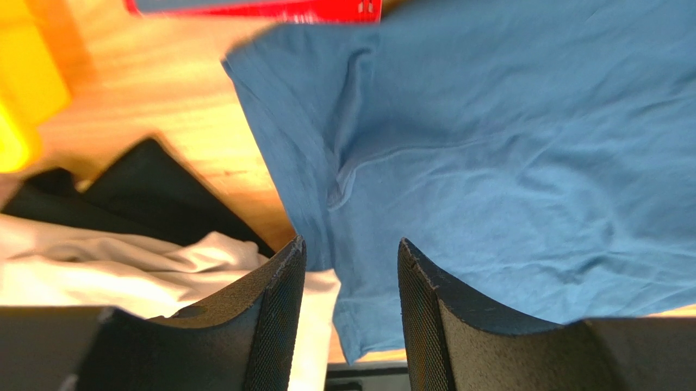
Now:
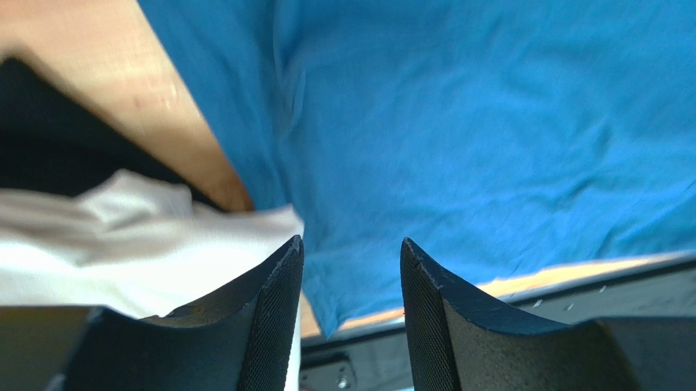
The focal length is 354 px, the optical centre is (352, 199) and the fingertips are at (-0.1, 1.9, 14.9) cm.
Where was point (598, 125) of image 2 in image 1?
[605, 219]
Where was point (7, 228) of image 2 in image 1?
[137, 267]
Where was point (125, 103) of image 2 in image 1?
[221, 173]
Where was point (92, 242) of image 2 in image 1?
[188, 282]
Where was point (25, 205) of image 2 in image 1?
[145, 247]
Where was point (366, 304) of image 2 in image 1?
[387, 340]
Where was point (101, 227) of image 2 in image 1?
[195, 271]
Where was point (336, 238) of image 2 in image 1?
[367, 289]
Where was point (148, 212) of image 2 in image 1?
[228, 262]
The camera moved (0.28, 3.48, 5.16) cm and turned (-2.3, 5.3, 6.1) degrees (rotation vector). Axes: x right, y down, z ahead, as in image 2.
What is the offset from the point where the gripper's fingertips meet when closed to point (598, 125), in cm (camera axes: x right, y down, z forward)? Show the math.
Same point in image 1: (605, 219)
Lens distortion: small
With the camera's turn undone = (605, 219) rotated by (2.3, -5.3, -6.1) degrees = (558, 180)
Shift in y = 180 - 125 = 55 px
Pixels from centre = 180 - 199 = -19 px
Depth = (focal length * move down - pixels from centre * move ahead) / shift = (354 * 3.48 - (-19) * 5.16) / 55 = (1231.92 - (-98.04)) / 55 = 1329.96 / 55 = 24.2 cm
Right of the camera ~ 17.0 cm
Down from the camera ~ -5.1 cm
From the fingertips = (right, down, depth) - fingertips = (17.0, -5.1, 24.2) - (-0.1, 1.9, 14.9) = (17.1, -7.0, 9.3) cm
Between the fingers? no
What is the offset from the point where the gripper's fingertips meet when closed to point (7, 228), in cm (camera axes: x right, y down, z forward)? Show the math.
Same point in image 1: (137, 267)
Lens distortion: small
With the camera's turn undone = (137, 267) rotated by (2.3, -5.3, -6.1) degrees = (100, 282)
Shift in x = 100 - 7 = 93 px
Pixels from centre = 100 - 352 = -252 px
Depth = (focal length * move right - pixels from centre * move ahead) / shift = (354 * 0.28 - (-252) * 5.16) / 93 = (99.12 - (-1300.32)) / 93 = 1399.44 / 93 = 15.0 cm
Right of the camera ~ -14.8 cm
Down from the camera ~ 1.3 cm
From the fingertips = (right, down, depth) - fingertips = (-14.8, 1.3, 15.0) - (-0.1, 1.9, 14.9) = (-14.7, -0.6, 0.1) cm
Between the fingers? no
